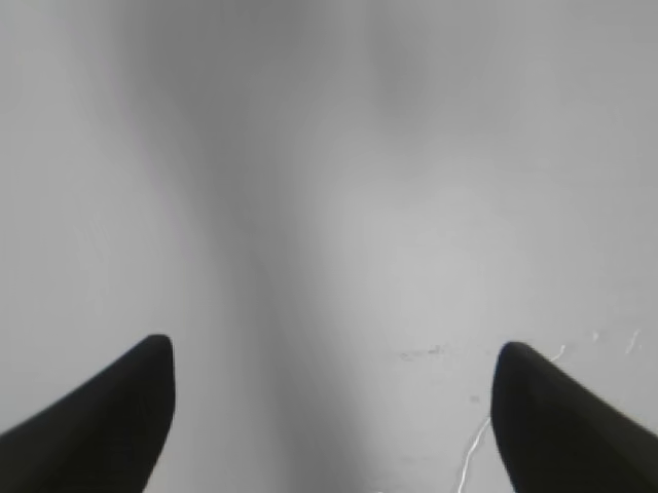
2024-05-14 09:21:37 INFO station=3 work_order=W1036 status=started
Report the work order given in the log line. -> The work order is W1036.
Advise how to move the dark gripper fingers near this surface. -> Move them slowly and keep the tips from scraping the surface.
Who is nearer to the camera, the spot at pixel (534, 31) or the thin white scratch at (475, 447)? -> the spot at pixel (534, 31)
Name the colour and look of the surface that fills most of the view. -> plain, smooth grey surface
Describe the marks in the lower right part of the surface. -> thin, pale, scratch-like lines
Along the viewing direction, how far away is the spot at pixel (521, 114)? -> 22 cm
